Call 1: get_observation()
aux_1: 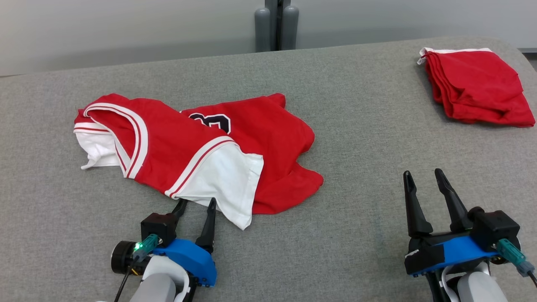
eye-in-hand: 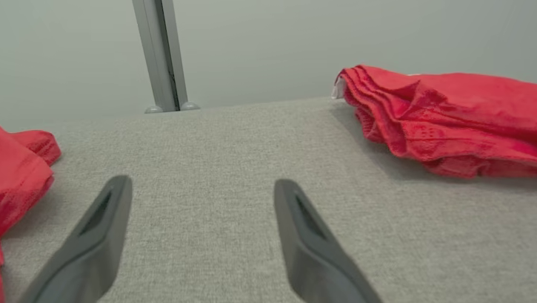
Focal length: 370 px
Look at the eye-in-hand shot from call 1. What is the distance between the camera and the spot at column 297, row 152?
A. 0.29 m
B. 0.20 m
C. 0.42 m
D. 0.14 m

A. 0.29 m

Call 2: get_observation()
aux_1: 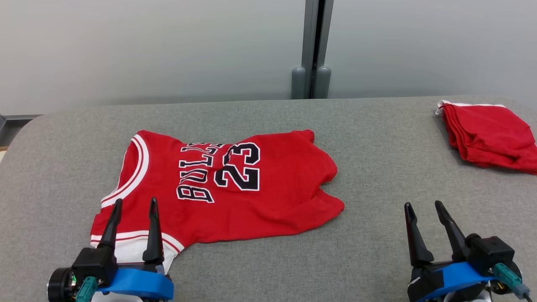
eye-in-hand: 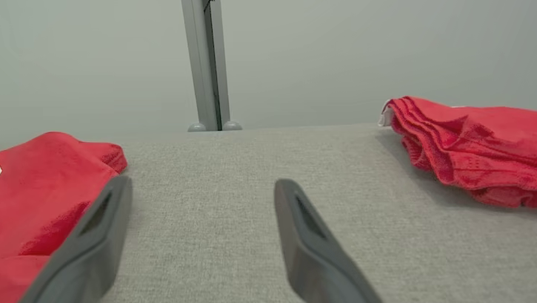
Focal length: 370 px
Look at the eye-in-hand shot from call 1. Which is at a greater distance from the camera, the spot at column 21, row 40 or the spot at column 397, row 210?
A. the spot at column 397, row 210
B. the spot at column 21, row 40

B. the spot at column 21, row 40

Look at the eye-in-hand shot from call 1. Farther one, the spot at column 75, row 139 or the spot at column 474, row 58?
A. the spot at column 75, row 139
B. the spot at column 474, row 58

B. the spot at column 474, row 58

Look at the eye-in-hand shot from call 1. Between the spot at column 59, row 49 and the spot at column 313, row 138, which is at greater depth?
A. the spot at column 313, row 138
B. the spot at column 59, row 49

B. the spot at column 59, row 49

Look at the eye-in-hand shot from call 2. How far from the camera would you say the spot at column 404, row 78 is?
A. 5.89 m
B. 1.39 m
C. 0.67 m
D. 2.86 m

C. 0.67 m

